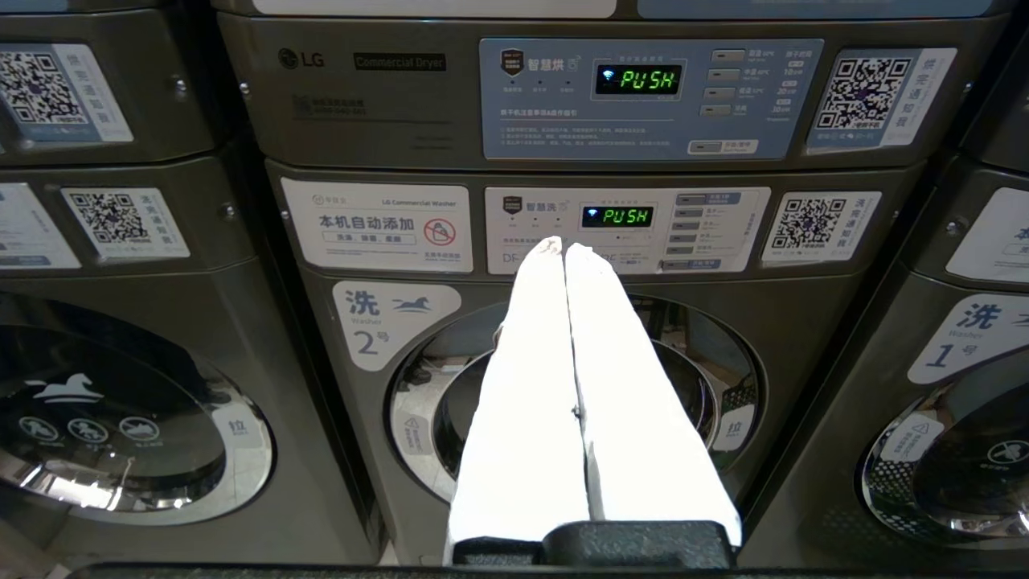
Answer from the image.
Compute the real length of the blue label at (x=588, y=99). Answer: 278 millimeters.
I need the width of the blue label at (x=588, y=99). Answer: 102 millimeters.
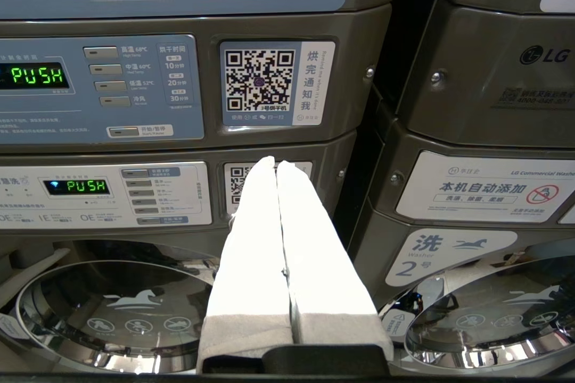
I need the width of the QR sticker at (x=258, y=69). Answer: 61 millimeters.
